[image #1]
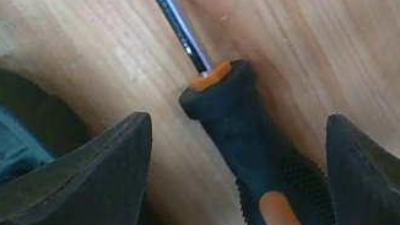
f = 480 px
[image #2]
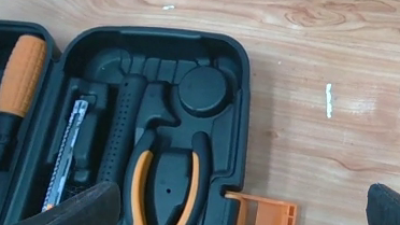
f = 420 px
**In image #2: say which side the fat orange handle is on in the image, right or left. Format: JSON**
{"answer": "left"}

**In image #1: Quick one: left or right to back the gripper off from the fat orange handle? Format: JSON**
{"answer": "left"}

